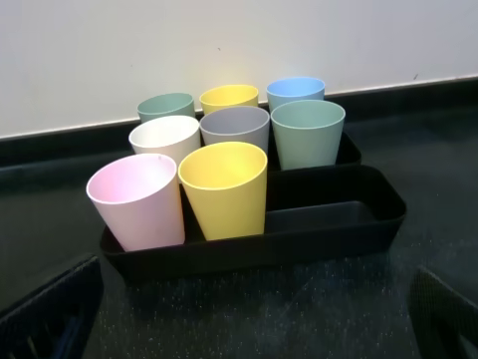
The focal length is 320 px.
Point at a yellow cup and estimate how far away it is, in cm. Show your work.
Location: (223, 169)
Opposite edges: (220, 142), (231, 236)
Apparent span = sqrt((231 - 220)^2 + (236 - 142)^2) = 95 px
Real span ≈ 8.6 cm
Depth = focal length * real span / apparent span = 320 * 8.6 / 95 = 29.0 cm
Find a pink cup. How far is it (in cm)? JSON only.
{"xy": [143, 217], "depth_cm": 24.8}
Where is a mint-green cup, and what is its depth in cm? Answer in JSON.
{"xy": [308, 120], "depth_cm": 37.1}
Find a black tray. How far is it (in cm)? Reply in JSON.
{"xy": [337, 207], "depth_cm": 33.2}
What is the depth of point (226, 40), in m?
0.439
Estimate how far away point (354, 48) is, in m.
0.451
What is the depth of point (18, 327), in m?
0.073
